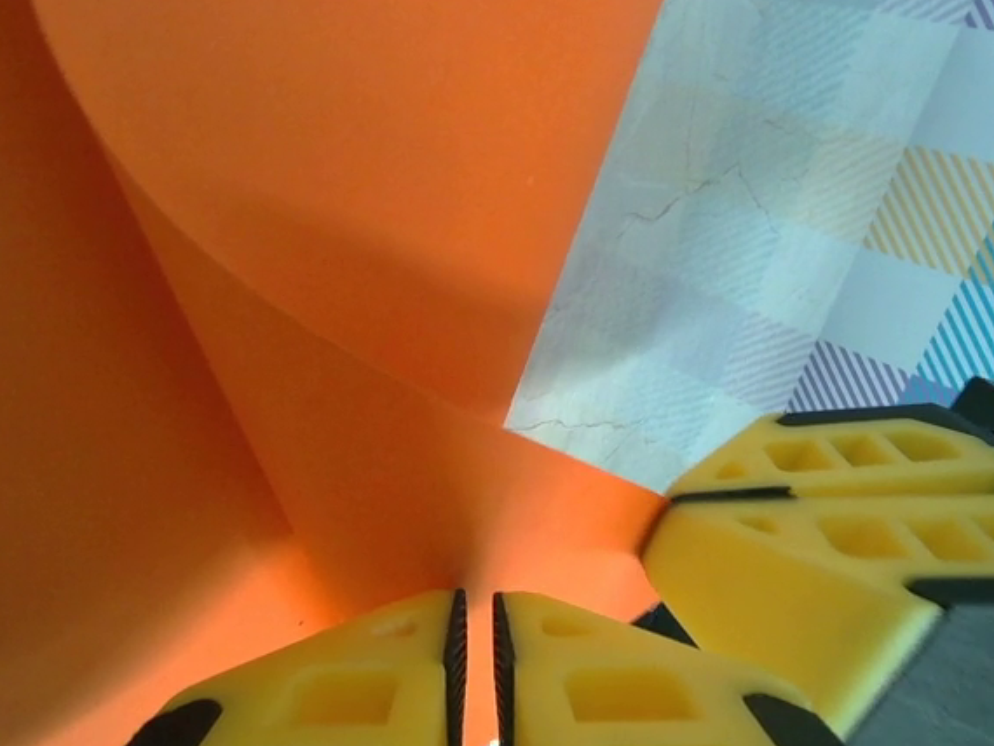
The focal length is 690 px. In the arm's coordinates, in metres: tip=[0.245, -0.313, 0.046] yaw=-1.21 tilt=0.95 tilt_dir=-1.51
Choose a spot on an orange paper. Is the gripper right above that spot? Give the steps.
Orange paper: at (272, 293)
Spot straight below the gripper: (340, 532)
Error right in the picture ≈ -0.003 m
Error up in the picture ≈ 0.046 m
Picture right, in the arm's axes = (cos(yaw), sin(yaw)) = (cos(-1.21), sin(-1.21)) = (0.353, -0.936)
Picture up, in the arm's axes = (-sin(yaw), cos(yaw)) = (0.936, 0.353)
Move = error right × picture right + error up × picture up = -0.003 × (0.353, -0.936) + 0.046 × (0.936, 0.353) = (0.042, 0.019) m
Goal = tip + move = (0.245, -0.313) + (0.042, 0.019) = (0.287, -0.294) m
Length of the move = √(0.042² + 0.019²) = 0.046 m
Lined up (within 0.02 m)? 0.046 ≥ 0.02, so no
